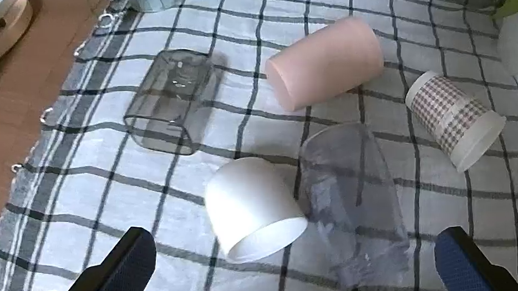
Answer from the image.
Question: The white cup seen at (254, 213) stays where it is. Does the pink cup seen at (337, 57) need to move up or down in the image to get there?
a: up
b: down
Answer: b

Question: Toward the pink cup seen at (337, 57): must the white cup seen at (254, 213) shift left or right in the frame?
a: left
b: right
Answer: b

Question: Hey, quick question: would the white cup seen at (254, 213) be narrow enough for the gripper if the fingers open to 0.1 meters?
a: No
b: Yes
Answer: b

